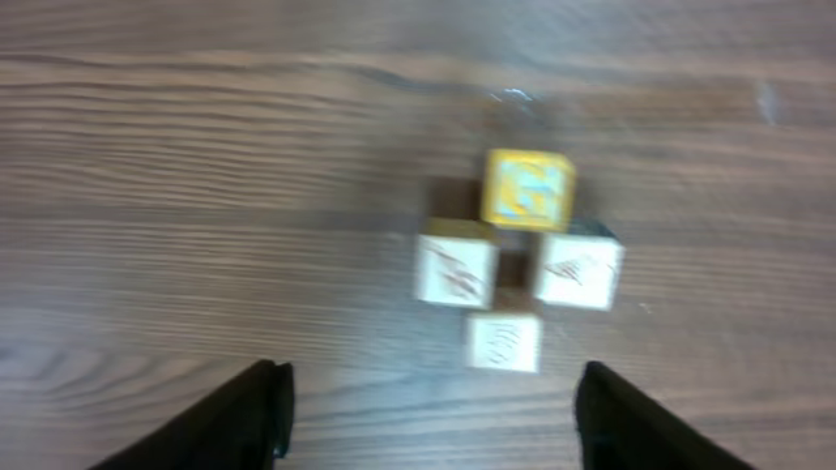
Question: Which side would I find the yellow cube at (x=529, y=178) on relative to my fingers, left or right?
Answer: right

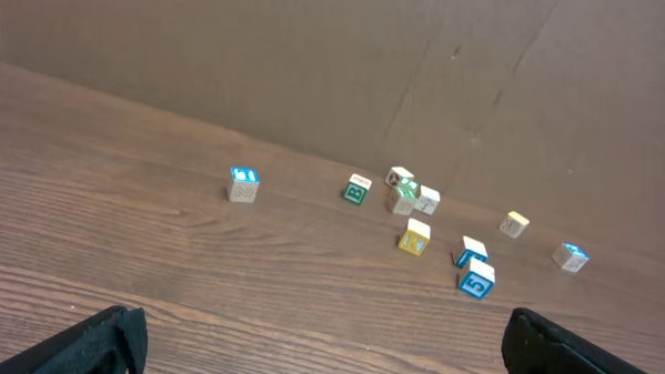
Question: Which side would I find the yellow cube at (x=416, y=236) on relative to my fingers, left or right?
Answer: right

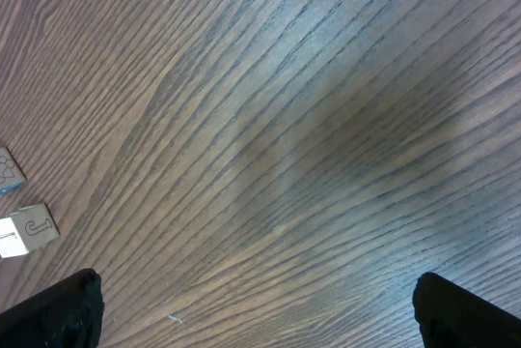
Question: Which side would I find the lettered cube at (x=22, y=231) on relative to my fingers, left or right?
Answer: left

